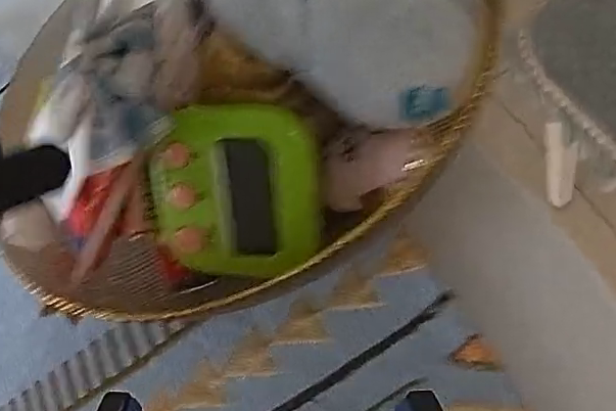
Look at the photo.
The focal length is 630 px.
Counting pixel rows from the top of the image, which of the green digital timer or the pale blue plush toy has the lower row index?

The pale blue plush toy

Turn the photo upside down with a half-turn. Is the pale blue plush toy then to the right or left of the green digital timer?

Left

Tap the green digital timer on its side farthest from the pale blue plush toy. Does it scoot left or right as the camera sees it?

Right

